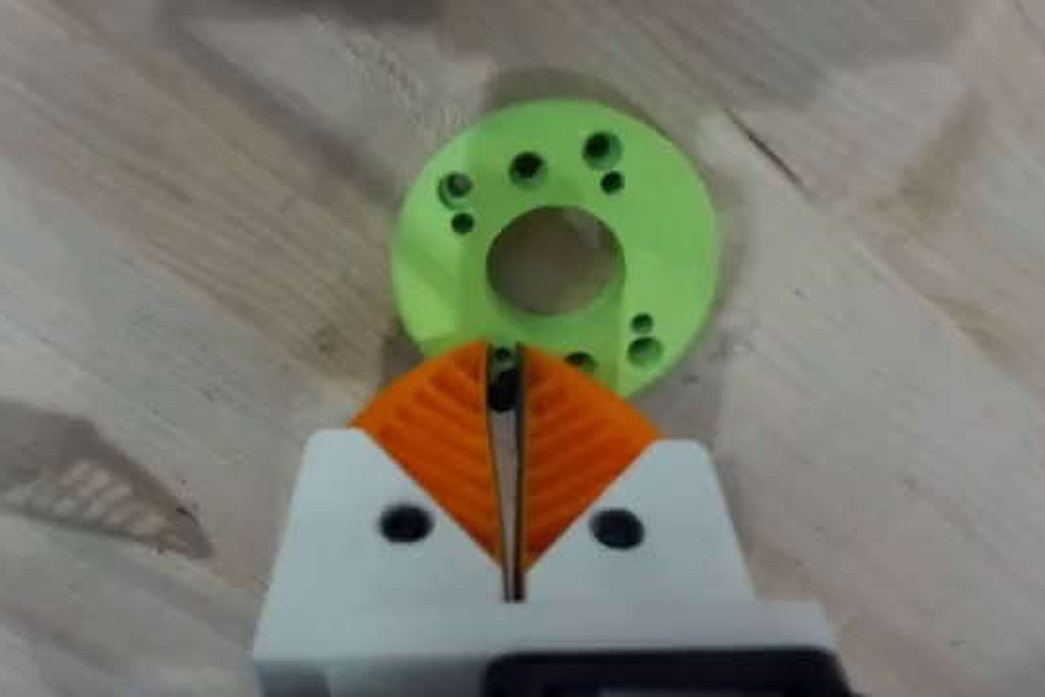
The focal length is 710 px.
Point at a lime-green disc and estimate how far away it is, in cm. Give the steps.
Position in the image: (560, 153)
Opposite edges: (403, 207), (716, 271)
Size in pixels = √((716 − 403)² + (271 − 207)²) = 319 px
Physical size ≈ 8.7 cm
Distance from the camera = focal length × physical size ÷ size in pixels = 710 × 8.7 ÷ 319 = 19.4 cm
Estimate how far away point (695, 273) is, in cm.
19.2
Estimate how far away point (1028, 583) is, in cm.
25.5
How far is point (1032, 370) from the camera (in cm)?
22.3
